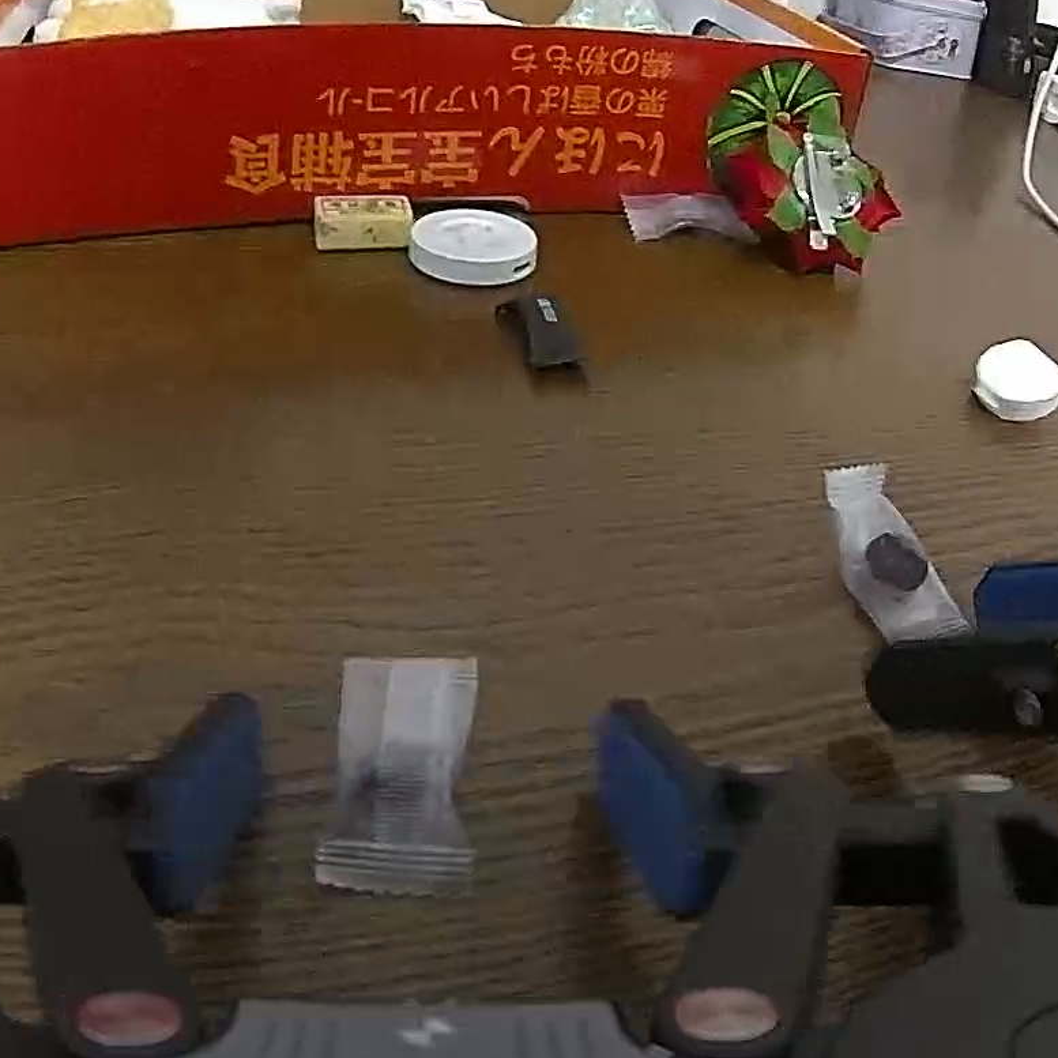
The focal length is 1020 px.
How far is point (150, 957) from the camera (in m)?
0.066
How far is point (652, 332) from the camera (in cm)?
29.2
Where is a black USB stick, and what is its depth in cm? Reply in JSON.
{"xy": [546, 337], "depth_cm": 27.5}
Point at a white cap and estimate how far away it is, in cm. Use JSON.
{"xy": [1019, 380], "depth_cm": 26.4}
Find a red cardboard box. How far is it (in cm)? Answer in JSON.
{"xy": [410, 132], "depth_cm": 32.4}
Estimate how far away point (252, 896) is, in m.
0.146
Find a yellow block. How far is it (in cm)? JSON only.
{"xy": [362, 223], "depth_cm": 31.9}
